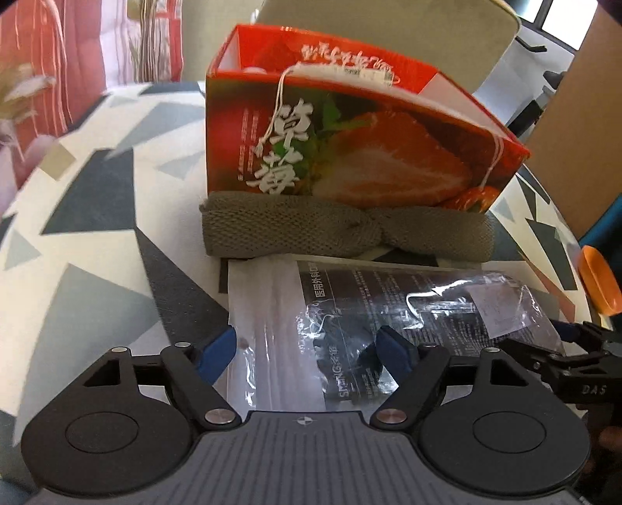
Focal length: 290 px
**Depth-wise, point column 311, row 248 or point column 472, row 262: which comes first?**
point column 311, row 248

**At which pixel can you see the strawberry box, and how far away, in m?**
column 350, row 148, 0.208 metres

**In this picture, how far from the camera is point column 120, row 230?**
about 0.214 metres

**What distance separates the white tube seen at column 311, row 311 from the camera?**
I can't spot any white tube.

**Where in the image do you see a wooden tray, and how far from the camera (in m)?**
The camera can't see the wooden tray from here.

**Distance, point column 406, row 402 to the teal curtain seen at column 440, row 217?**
I don't see the teal curtain anywhere in the frame.

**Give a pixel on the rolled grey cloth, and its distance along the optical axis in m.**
column 342, row 229, 0.230 metres

